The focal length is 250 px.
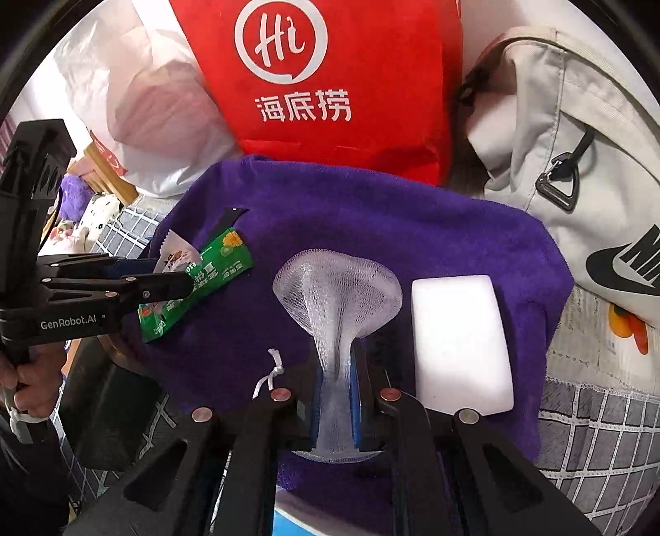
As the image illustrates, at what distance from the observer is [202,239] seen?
0.767 ft

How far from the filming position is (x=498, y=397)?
0.095 meters

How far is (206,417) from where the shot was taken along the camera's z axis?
2.48 inches

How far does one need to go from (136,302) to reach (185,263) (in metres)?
0.051

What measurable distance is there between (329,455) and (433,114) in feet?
0.676

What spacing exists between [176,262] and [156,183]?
19.3 centimetres

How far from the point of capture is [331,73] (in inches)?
5.22

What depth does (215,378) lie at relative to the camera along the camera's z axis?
0.157 metres

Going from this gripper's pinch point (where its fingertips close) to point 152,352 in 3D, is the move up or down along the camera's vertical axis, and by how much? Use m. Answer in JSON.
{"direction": "down", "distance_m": 0.021}

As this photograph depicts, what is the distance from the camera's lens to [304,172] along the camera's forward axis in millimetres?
209

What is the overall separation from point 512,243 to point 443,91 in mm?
111

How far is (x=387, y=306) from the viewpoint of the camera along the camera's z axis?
13.5cm

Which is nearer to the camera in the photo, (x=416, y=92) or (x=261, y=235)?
(x=416, y=92)

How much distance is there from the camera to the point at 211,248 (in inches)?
8.26

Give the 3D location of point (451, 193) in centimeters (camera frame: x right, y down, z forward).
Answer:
(8.4, -6.3, 16.3)

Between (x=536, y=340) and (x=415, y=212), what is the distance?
4.97 inches

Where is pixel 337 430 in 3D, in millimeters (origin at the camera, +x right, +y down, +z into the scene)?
(1, 68, 101)

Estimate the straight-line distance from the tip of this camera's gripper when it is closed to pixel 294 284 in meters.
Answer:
0.041

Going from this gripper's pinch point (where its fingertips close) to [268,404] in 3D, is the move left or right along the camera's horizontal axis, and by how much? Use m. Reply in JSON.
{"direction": "left", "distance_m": 0.022}

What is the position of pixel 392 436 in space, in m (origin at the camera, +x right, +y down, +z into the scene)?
(0.017, 0.047, 0.065)

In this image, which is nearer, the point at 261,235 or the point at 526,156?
the point at 526,156

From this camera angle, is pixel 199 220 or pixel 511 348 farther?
pixel 199 220

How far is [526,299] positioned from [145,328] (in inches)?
11.44

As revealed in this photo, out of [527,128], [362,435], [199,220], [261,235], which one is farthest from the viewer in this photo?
[199,220]

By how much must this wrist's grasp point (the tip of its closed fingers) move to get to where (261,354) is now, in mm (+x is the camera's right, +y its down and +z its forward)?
(-51, 14, 34)

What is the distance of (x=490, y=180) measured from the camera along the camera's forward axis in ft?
0.598

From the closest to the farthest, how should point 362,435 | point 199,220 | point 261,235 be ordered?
point 362,435, point 261,235, point 199,220
